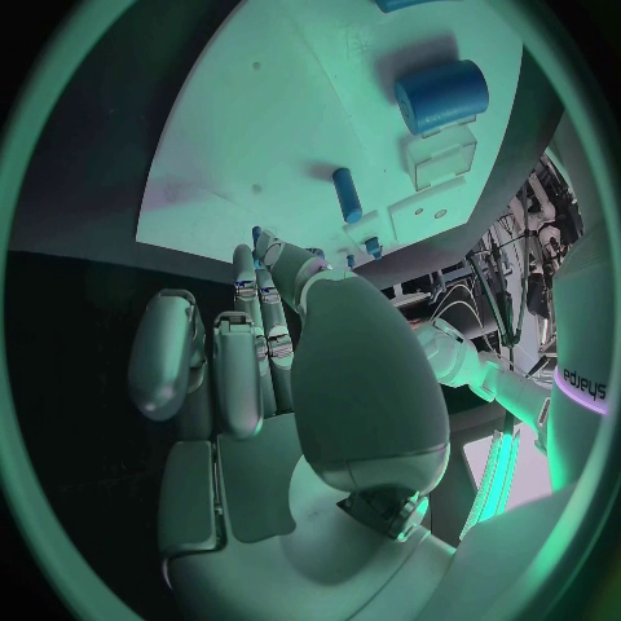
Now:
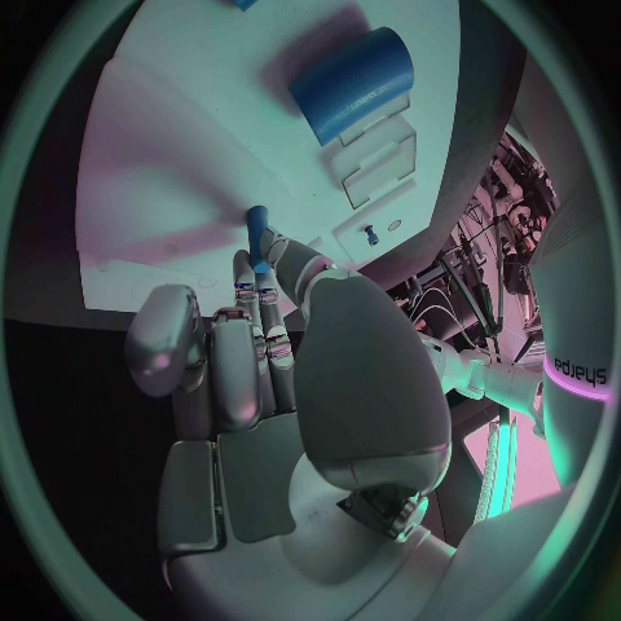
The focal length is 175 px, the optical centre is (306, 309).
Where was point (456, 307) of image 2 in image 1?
[479, 308]
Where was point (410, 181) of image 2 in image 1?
[461, 178]
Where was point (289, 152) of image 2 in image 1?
[378, 130]
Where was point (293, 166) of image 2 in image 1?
[377, 142]
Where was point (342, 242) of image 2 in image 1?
[394, 219]
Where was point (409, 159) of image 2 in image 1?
[466, 160]
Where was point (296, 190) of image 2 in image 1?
[374, 163]
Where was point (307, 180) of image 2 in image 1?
[384, 157]
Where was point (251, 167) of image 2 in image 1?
[346, 133]
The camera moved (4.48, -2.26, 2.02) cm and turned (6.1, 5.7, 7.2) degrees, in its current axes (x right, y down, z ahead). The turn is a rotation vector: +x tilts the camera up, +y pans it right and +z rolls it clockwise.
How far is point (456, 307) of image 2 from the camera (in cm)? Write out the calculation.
Match in image 1: (479, 308)
Lens distortion: too large to triangulate
Depth by eye ≈ 114.7 cm
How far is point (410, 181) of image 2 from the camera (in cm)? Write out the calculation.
Match in image 1: (461, 178)
Lens distortion: too large to triangulate
Depth by eye ≈ 16.0 cm
